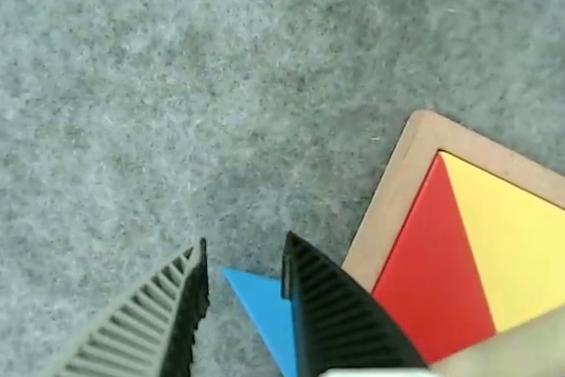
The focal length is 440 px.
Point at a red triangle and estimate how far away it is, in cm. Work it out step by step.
Position in the image: (430, 290)
Edge pixels: (381, 275), (469, 248)
Size in pixels = sqrt((469 - 381)^2 + (275 - 248)^2) = 92 px
Actual size: about 3.2 cm
Distance from the camera = focal length * actual size / size in pixels = 440 * 3.2 / 92 = 15.3 cm
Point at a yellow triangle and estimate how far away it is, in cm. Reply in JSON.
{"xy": [514, 230], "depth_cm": 15.1}
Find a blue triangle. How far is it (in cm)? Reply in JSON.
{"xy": [259, 292], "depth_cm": 14.3}
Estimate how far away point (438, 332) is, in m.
0.150
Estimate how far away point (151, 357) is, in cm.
8.4
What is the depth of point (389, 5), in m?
0.150
